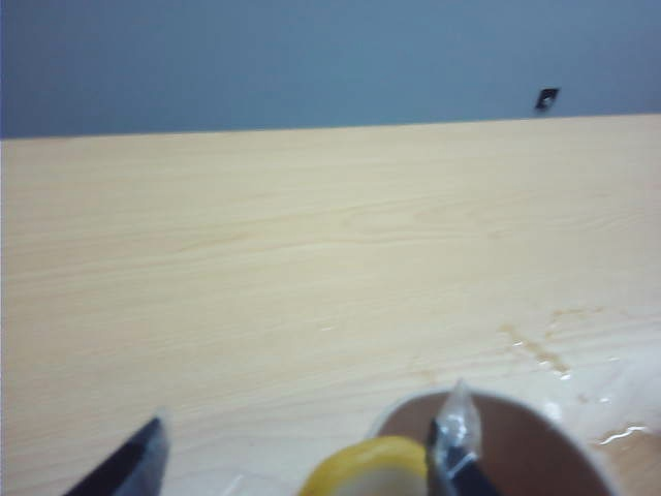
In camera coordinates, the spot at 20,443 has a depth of 0.212 m.
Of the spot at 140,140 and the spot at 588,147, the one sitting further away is the spot at 588,147.
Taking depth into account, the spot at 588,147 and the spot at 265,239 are 0.443 m apart.
